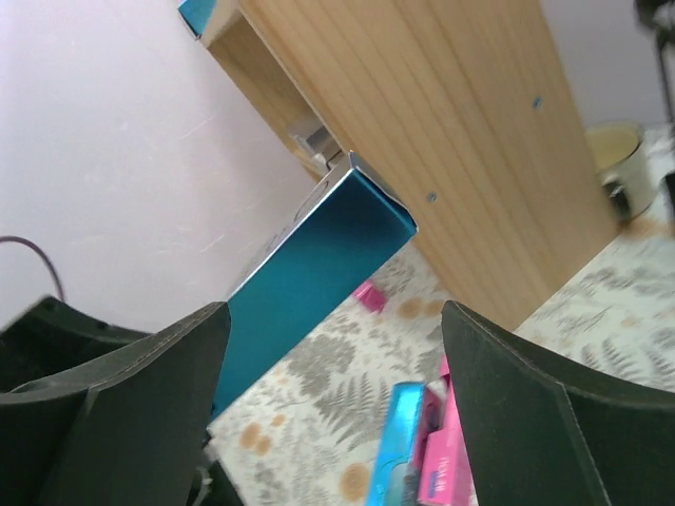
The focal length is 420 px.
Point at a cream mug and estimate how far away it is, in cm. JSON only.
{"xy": [617, 141], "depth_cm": 44.4}
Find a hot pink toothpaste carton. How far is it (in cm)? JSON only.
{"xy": [446, 480], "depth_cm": 36.5}
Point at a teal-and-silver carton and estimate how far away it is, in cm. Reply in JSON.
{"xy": [352, 221], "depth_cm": 17.0}
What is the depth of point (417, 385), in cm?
43.9
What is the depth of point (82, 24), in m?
0.687
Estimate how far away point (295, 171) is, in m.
0.932
